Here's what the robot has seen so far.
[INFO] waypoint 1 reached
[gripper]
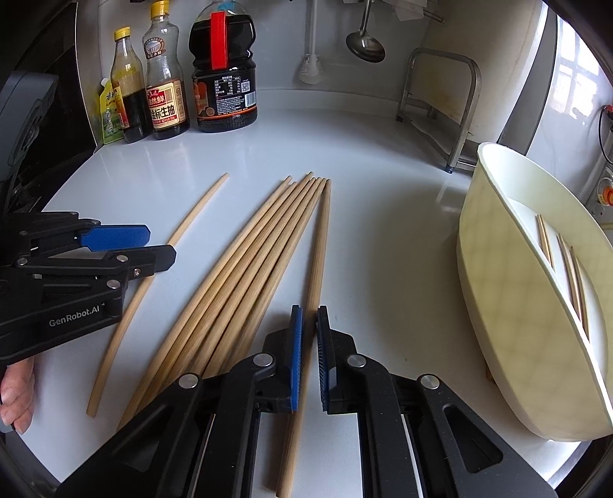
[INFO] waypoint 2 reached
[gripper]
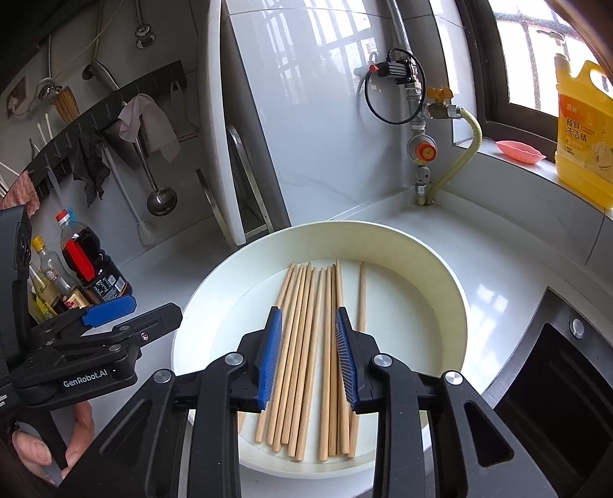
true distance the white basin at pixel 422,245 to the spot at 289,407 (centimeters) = 21.2
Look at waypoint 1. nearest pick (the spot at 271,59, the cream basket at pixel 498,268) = cream basket at pixel 498,268
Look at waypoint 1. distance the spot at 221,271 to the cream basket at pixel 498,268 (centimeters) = 16.1
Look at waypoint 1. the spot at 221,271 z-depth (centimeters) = 14.5
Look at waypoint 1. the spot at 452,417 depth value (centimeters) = 5.2
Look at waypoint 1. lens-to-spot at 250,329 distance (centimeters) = 12.3
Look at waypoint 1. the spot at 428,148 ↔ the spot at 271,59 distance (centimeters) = 32.5
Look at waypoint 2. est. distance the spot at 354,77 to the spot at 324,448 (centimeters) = 47.0
